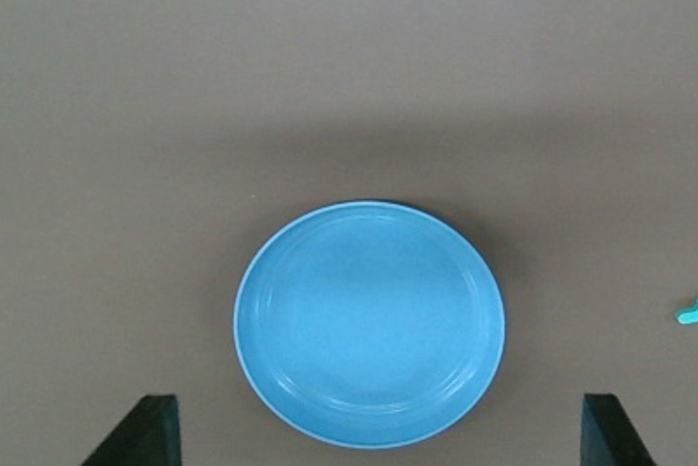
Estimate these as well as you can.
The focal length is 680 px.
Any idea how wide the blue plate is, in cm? 19.7cm
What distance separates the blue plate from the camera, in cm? 51.5cm
